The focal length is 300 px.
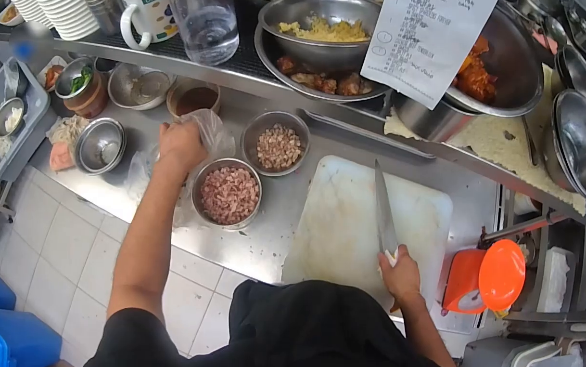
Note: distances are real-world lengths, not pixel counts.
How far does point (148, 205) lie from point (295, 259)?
0.371 m

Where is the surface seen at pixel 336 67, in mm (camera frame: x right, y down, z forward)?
(49, -126, 306)

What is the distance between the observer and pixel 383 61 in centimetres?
23.9

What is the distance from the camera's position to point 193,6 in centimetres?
33.7

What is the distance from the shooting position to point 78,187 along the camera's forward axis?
0.755 metres

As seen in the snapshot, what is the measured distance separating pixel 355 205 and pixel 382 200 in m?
0.066

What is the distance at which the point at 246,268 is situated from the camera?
0.691 m

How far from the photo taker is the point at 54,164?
71.0cm

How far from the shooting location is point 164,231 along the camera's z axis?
0.457 meters

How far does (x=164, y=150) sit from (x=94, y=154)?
381 millimetres

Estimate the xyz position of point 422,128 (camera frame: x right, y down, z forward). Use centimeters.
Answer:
(16.4, -6.7, 34.5)

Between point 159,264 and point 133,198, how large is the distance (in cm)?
25.7

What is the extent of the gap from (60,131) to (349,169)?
35.25 inches

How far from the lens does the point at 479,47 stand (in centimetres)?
26.1

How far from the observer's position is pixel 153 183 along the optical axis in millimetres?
474

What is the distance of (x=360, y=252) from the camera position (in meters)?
0.682

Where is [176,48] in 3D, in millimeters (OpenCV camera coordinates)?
(-168, -195, 374)

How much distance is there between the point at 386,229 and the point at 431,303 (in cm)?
24.7
